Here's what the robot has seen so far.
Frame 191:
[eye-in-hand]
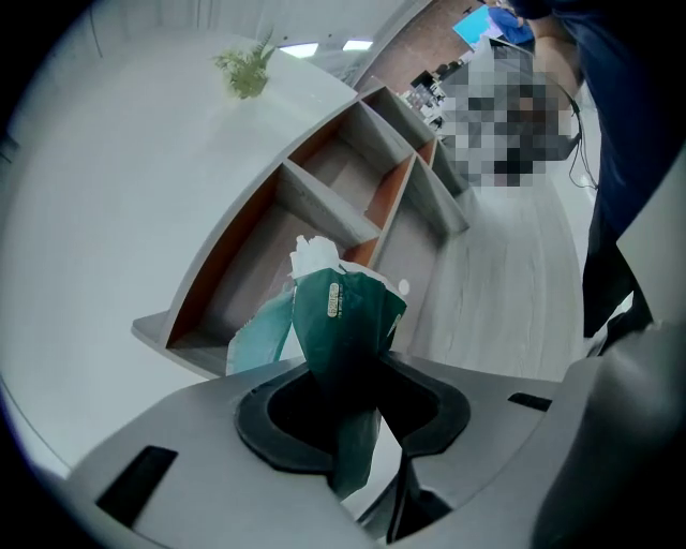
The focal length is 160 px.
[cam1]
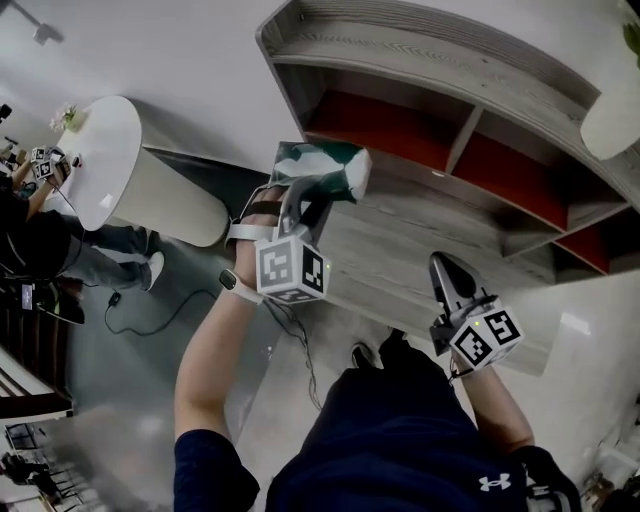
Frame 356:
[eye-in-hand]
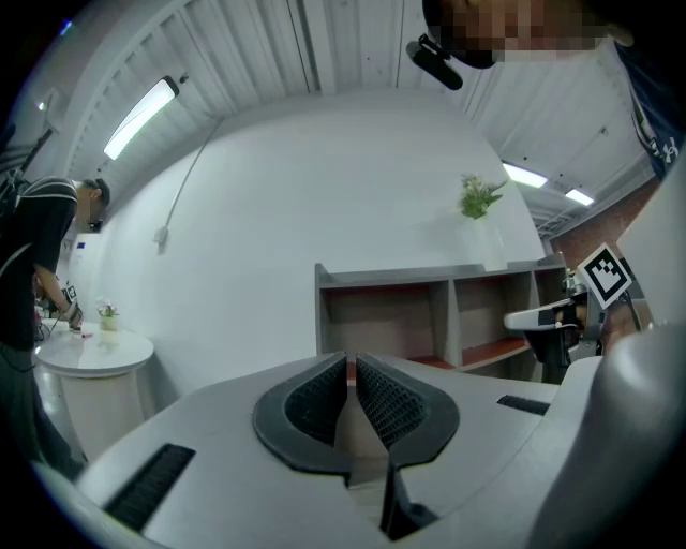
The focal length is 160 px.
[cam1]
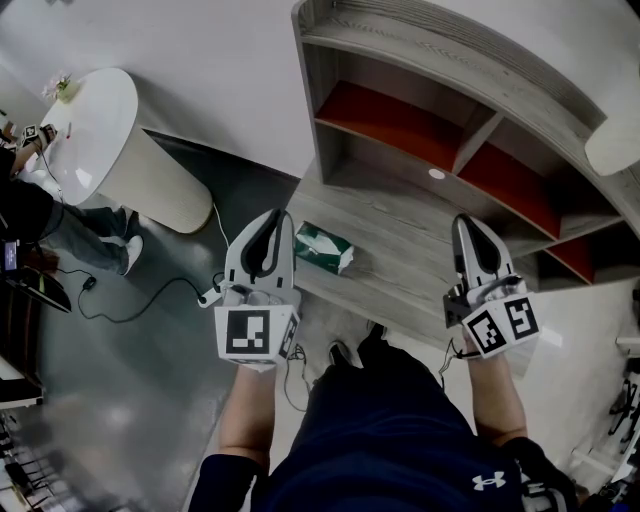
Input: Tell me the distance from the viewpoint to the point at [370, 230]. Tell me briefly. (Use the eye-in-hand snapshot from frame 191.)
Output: The depth is 28 cm.
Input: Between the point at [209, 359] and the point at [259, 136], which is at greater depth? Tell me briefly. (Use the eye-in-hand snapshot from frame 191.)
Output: The point at [259, 136] is more distant.
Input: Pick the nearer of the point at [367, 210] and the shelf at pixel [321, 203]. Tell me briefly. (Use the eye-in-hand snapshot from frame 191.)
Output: the shelf at pixel [321, 203]
